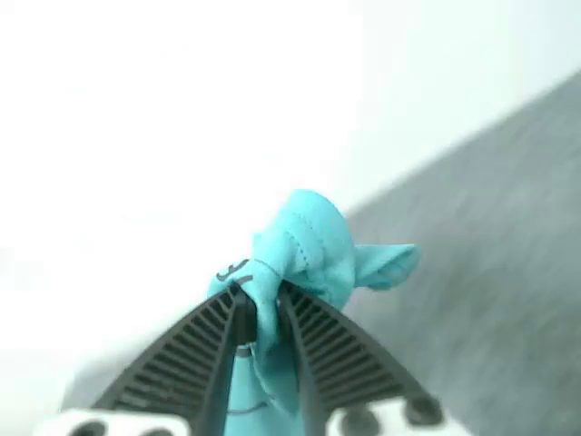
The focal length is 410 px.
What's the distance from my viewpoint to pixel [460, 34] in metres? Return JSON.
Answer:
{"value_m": 0.428}
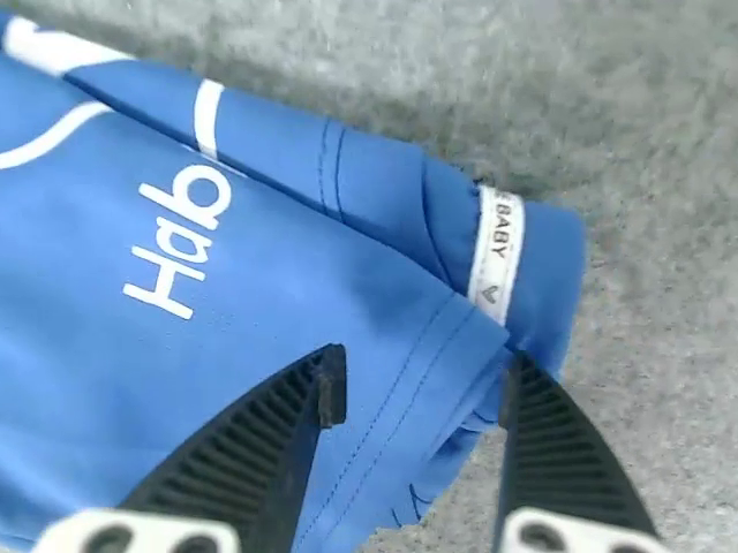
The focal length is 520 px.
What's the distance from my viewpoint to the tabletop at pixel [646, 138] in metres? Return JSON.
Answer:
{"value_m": 0.138}
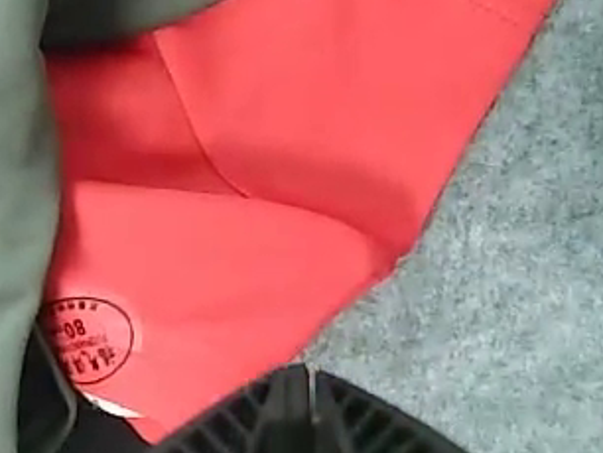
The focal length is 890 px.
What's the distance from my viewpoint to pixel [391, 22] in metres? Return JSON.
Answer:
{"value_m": 0.235}
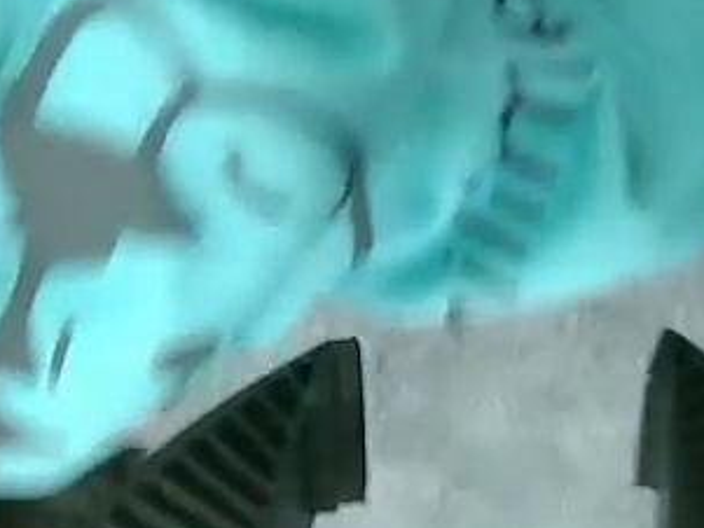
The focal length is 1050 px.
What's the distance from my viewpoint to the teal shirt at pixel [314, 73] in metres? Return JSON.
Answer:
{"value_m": 0.126}
